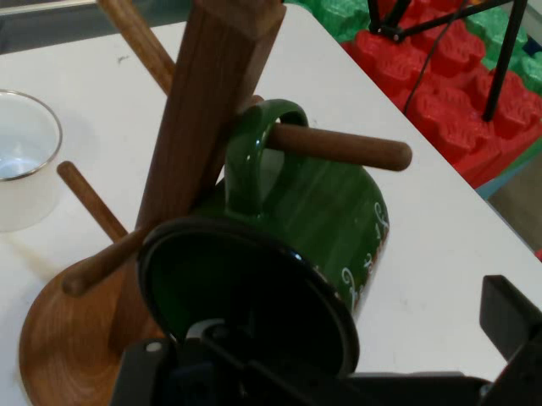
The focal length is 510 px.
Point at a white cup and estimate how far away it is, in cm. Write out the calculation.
Location: (30, 131)
Edges: (30, 96), (30, 224)
Span in pixels = 224 - 96 = 128 px
True span ≈ 10.3 cm
Depth = focal length × true span / span in pixels = 510 × 10.3 / 128 = 41.0 cm
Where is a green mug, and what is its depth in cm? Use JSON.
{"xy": [273, 255], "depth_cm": 16.7}
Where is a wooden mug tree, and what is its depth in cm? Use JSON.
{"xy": [80, 327], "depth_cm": 38.0}
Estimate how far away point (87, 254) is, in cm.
43.0
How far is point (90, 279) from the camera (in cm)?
17.9
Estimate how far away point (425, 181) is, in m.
0.608
